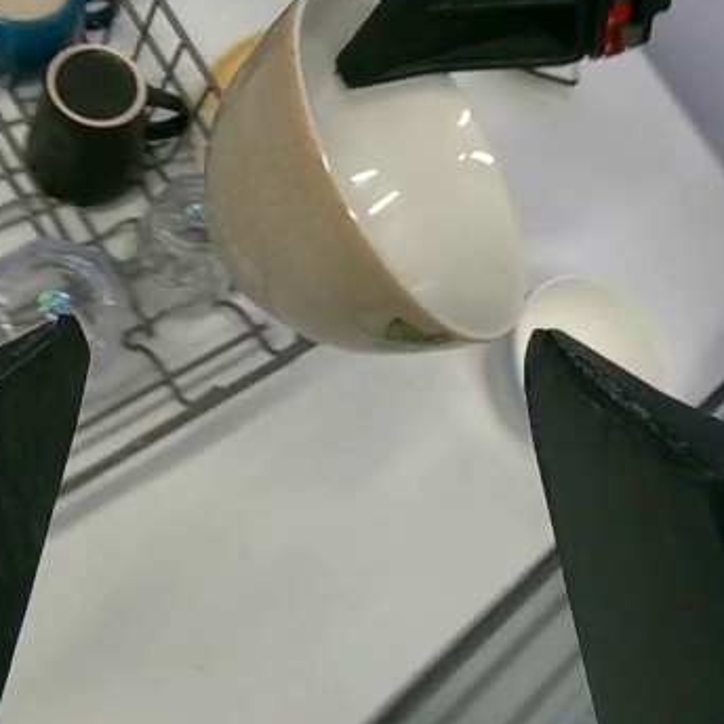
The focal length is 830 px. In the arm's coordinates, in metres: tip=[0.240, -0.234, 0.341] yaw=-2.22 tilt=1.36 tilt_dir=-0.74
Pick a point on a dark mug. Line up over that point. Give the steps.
Dark mug: at (93, 129)
Going straight down, the gripper lands at: (62, 535)
Gap right in the picture ≈ -0.025 m (measured parallel to the ground, though from here the point appears right of the landing spot)
Gap up in the picture ≈ 0.185 m
Picture right, in the arm's axes = (cos(yaw), sin(yaw)) = (cos(-2.22), sin(-2.22)) = (-0.605, -0.797)
Picture up, in the arm's axes = (-sin(yaw), cos(yaw)) = (0.797, -0.605)
Move = gap right · picture right + gap up · picture up = -0.025 · (-0.605, -0.797) + 0.185 · (0.797, -0.605) = (0.163, -0.092) m
New position = tip + move = (0.240, -0.234) + (0.163, -0.092) = (0.403, -0.326) m
Length of the move = √(0.163² + (-0.092)²) = 0.187 m
Already lined up (within 0.02 m)? 0.187 ≥ 0.02, so no
